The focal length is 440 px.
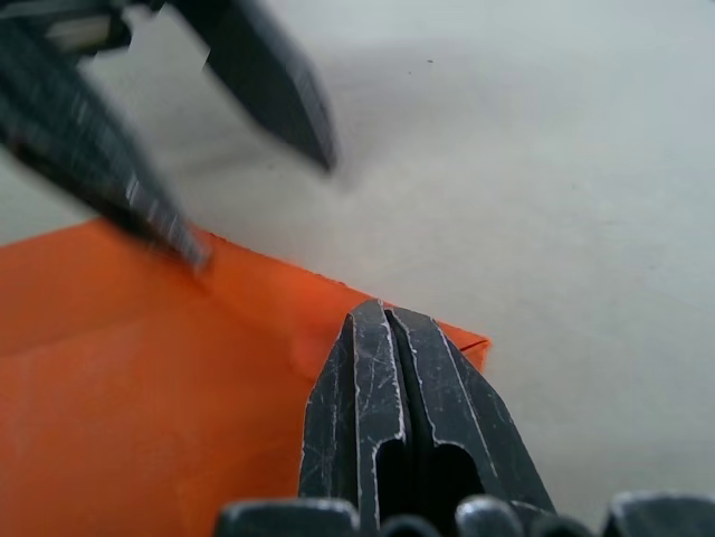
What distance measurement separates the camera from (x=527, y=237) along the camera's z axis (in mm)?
133

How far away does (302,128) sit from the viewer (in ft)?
0.398

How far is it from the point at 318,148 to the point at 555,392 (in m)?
0.088

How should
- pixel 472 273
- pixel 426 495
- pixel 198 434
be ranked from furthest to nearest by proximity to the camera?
pixel 472 273 → pixel 198 434 → pixel 426 495

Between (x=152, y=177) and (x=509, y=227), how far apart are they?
0.100m

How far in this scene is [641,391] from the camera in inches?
4.17

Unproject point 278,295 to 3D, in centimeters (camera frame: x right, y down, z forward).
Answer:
(-2.0, 0.8, 11.2)

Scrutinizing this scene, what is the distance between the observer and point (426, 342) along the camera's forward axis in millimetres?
74

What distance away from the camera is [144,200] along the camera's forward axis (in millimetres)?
89

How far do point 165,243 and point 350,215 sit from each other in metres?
0.059

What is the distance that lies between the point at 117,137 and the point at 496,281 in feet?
0.325

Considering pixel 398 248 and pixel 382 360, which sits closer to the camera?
pixel 382 360

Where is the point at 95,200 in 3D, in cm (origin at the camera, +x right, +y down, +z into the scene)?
(-5.4, -1.3, 8.9)

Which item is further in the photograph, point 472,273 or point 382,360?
point 472,273

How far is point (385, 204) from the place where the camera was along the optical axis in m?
0.139

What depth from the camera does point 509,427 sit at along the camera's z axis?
0.209 feet

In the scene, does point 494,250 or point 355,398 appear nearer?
point 355,398

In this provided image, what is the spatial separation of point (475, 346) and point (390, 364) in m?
0.049

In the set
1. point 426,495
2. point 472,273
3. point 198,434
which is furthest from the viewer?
point 472,273

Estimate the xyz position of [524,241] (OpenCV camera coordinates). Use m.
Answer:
(0.050, -0.007, 0.132)

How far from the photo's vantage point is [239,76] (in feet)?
0.413

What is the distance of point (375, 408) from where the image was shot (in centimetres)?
6.1
